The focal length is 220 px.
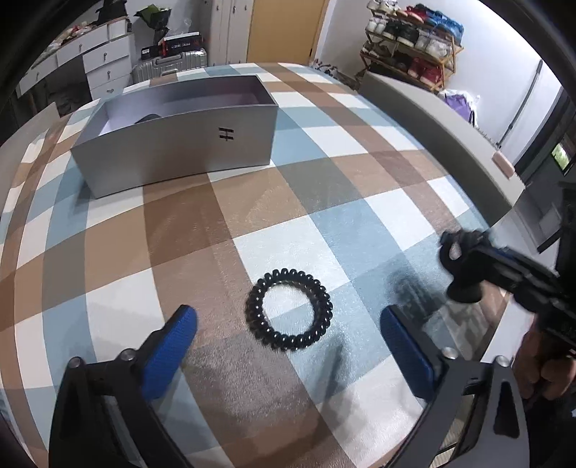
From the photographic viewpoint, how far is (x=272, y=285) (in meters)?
0.142

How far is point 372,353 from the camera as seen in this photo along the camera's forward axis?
0.424 feet

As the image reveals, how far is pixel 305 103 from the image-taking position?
0.296m

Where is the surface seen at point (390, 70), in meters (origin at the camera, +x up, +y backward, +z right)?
(1.249, -1.070, 0.724)

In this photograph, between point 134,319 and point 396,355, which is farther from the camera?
point 134,319

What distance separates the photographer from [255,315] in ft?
0.420

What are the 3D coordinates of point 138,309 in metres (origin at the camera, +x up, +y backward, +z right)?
(-0.042, -0.117, -0.099)

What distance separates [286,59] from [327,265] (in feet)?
7.991

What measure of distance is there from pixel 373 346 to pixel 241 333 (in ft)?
0.290

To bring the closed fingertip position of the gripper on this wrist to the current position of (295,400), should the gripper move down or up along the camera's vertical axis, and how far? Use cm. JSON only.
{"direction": "down", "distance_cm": 5.7}

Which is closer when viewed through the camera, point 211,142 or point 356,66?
point 211,142

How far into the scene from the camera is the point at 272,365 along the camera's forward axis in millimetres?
118

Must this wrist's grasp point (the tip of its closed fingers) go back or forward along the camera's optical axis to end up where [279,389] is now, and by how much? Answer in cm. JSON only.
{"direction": "back", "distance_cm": 2.0}

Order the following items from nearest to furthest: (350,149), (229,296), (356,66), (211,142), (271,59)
(229,296), (211,142), (350,149), (356,66), (271,59)

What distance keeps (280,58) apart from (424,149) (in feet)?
7.198

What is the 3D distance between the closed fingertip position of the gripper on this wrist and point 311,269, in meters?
0.035

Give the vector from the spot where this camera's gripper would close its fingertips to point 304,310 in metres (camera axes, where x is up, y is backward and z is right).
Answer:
(-0.007, -0.008, 0.010)

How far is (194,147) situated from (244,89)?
4.34 inches

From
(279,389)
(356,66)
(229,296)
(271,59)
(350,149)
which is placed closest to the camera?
(279,389)

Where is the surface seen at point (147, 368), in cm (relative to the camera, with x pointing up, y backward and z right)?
(-4.4, -5.9, -5.1)

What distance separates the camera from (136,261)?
0.133 meters

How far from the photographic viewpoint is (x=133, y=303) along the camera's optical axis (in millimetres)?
118

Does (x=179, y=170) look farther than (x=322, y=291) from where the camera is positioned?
Yes

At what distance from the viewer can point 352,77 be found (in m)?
1.546

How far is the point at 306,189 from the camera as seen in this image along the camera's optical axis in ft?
0.634

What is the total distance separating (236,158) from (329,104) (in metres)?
0.236

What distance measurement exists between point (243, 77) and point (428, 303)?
28.9cm
